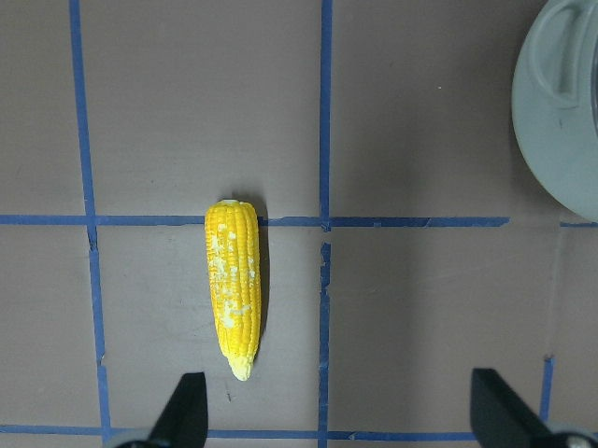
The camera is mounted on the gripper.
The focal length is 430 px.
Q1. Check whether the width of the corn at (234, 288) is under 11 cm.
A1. yes

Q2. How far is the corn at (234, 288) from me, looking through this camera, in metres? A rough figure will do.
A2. 0.40

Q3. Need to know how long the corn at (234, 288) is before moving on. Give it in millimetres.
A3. 184

